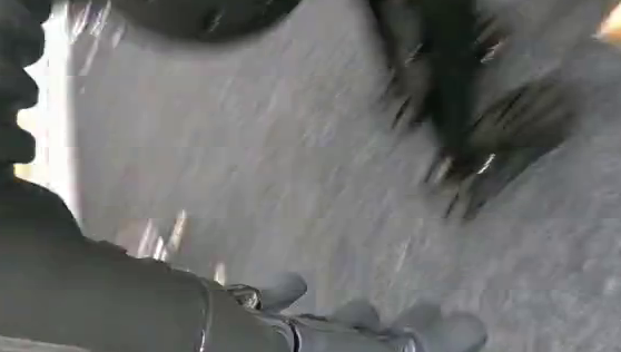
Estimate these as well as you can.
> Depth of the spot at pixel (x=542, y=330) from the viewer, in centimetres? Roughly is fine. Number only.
62
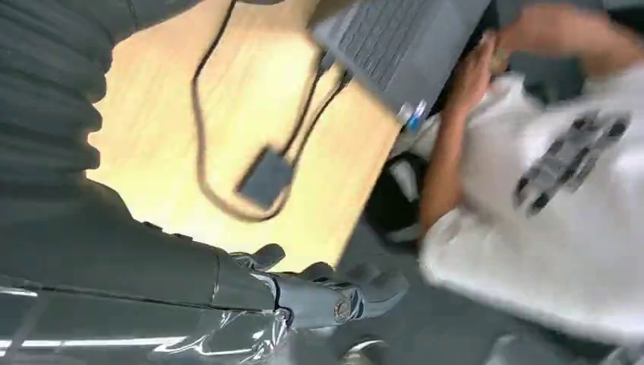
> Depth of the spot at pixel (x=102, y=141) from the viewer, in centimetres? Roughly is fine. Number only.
32
